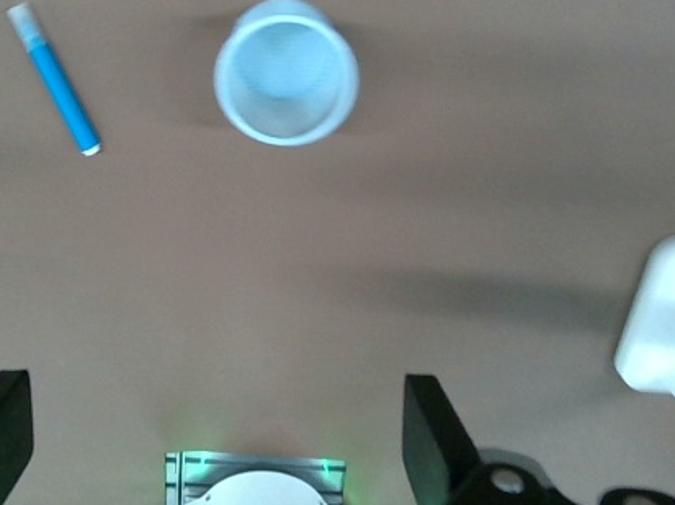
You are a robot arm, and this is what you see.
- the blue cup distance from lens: 20.0 inches
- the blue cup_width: 3.8 inches
